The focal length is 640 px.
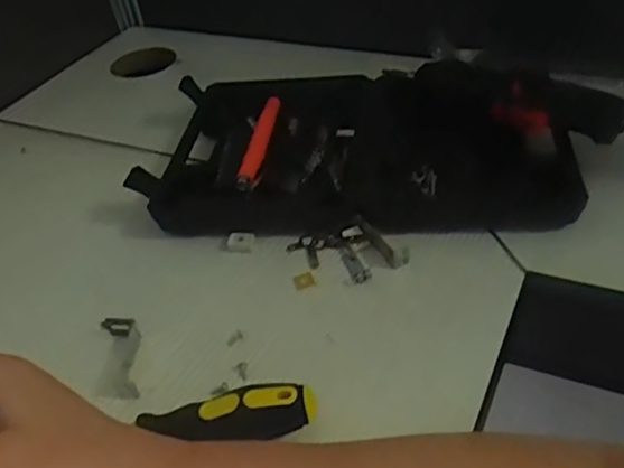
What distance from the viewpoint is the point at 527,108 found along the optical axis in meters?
0.498

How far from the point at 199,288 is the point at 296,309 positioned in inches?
3.06

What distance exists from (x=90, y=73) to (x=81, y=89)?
29 millimetres

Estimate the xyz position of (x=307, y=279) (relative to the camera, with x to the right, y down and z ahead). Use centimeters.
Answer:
(-0.3, 3.4, 47.4)

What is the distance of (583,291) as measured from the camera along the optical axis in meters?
0.438

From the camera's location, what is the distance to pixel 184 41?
829 millimetres

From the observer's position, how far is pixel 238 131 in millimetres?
606

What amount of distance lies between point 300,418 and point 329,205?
0.200 meters

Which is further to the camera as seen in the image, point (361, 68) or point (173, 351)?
point (361, 68)

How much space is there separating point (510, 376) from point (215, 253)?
0.275 meters

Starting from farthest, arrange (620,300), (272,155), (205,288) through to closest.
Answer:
(272,155) > (205,288) > (620,300)

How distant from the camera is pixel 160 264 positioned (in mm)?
502

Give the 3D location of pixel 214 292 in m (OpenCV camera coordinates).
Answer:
(-0.071, 0.043, 0.472)

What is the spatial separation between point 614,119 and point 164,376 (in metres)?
0.370

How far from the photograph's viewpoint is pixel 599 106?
463 millimetres

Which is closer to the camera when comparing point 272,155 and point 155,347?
point 155,347

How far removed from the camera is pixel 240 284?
476 millimetres

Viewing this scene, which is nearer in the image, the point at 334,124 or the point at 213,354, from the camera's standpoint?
the point at 213,354

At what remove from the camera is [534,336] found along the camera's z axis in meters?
0.520

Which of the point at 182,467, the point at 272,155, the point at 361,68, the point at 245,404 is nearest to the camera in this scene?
the point at 182,467

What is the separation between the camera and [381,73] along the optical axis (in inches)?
24.96

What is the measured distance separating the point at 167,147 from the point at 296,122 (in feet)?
0.434

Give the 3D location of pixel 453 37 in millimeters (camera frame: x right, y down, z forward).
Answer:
(149, -208, 670)
